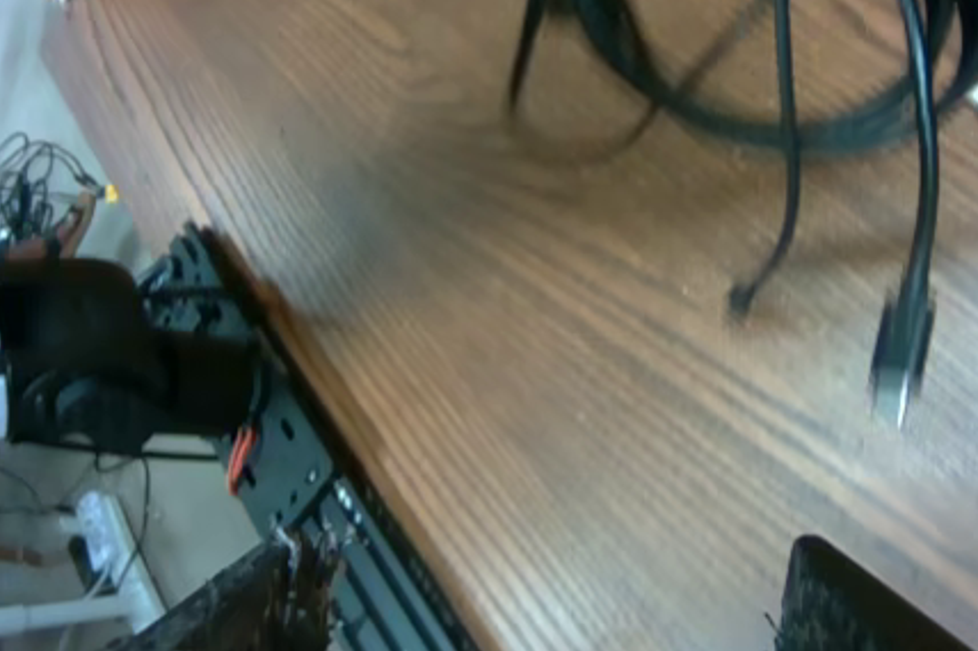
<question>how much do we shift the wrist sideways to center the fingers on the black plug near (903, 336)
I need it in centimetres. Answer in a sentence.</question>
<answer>It's 14.3 cm to the right.</answer>
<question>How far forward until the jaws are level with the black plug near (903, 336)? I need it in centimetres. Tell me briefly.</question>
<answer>Still 20.9 cm.</answer>
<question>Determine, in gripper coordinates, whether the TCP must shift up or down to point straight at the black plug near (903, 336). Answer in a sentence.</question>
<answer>It's down.</answer>
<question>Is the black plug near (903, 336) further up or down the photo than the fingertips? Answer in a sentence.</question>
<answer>In the photo, the black plug near (903, 336) appears further up.</answer>
